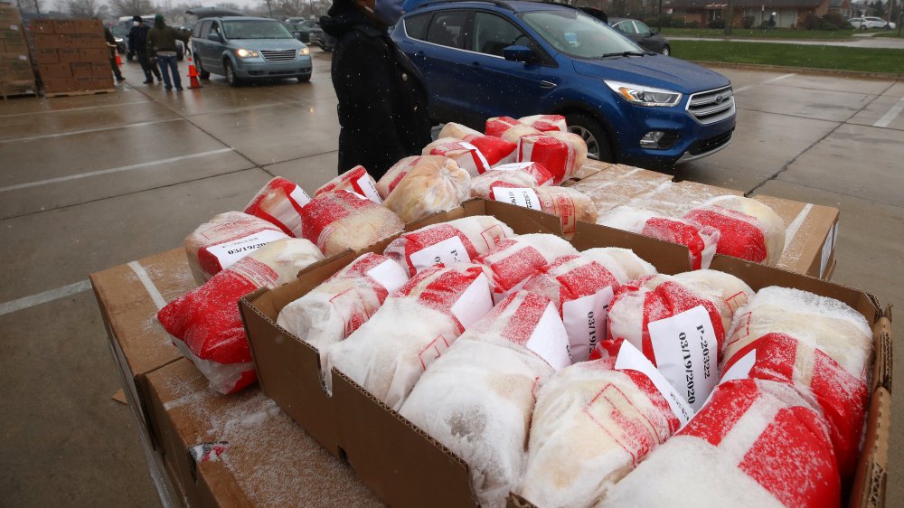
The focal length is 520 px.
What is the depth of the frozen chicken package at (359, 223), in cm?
188.9
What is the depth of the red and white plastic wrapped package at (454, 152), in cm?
251.3
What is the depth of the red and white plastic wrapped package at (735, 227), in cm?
180.5
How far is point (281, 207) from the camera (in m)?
2.135
